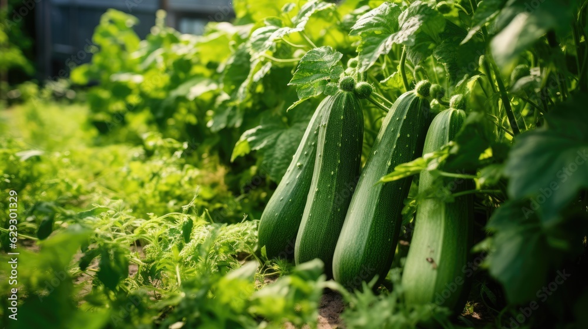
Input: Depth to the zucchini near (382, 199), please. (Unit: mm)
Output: 608 mm, roughly.
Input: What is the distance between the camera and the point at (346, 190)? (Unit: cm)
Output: I'd say 65.1 cm.
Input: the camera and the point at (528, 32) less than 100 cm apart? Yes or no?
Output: yes
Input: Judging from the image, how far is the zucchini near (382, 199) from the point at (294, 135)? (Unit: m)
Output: Estimated: 0.223 m.
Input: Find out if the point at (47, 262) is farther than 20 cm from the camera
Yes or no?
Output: yes
